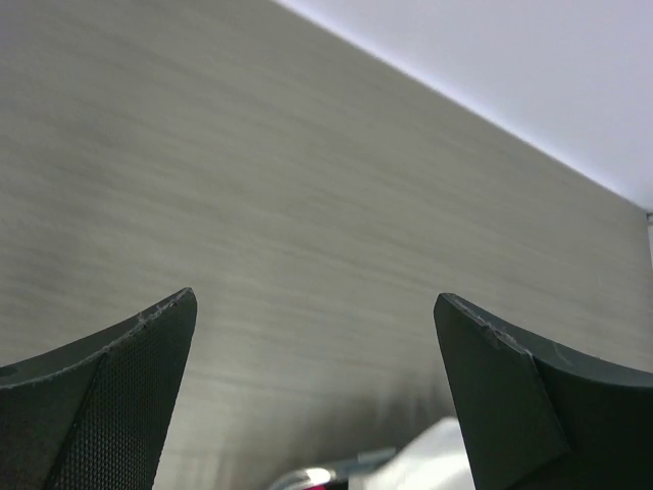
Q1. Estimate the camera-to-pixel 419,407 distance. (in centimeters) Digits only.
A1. 47.4

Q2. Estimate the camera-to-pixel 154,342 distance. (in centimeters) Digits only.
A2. 10.9

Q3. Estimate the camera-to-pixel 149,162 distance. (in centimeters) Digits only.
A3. 40.0

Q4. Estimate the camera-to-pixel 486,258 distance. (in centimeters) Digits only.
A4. 58.5

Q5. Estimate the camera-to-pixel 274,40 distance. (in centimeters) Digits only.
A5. 50.9

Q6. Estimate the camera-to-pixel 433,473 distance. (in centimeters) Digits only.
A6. 32.2

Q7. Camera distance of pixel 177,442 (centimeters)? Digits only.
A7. 35.2

